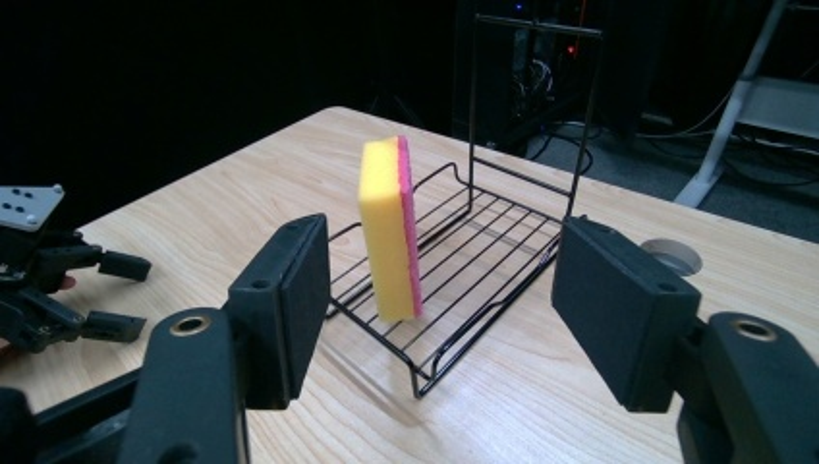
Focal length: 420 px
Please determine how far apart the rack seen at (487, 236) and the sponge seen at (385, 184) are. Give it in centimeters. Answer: 20.5
